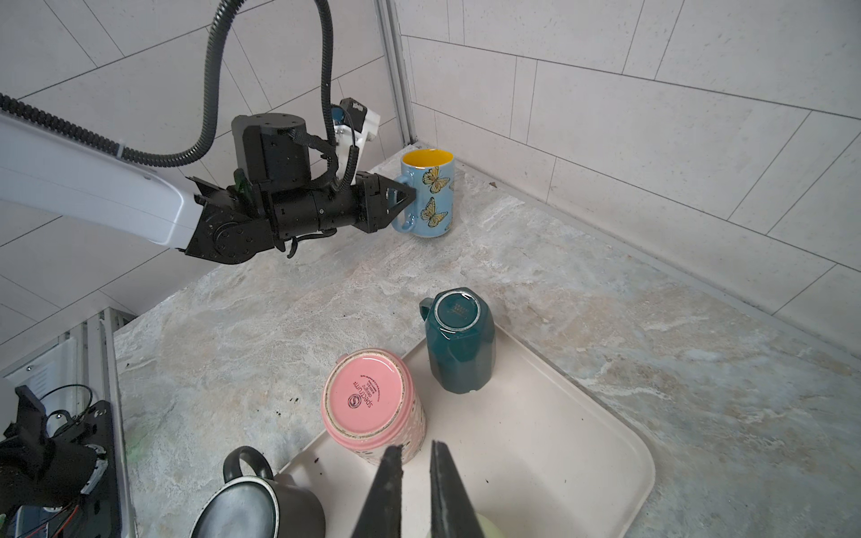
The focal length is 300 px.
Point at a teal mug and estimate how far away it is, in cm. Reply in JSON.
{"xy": [458, 344], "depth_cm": 30.0}
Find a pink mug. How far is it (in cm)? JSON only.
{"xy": [373, 409], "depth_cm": 26.6}
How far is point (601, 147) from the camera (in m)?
0.442
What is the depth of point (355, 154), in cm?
36.3
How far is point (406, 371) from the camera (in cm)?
28.1
